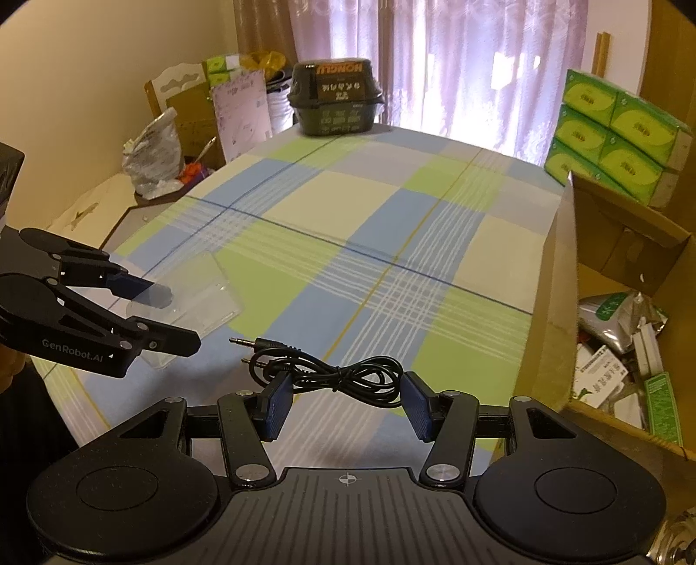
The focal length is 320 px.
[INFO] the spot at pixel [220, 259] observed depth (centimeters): 41
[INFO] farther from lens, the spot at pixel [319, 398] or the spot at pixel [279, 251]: spot at pixel [279, 251]
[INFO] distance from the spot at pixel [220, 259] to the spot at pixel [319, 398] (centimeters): 24
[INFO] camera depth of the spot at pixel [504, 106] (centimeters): 117
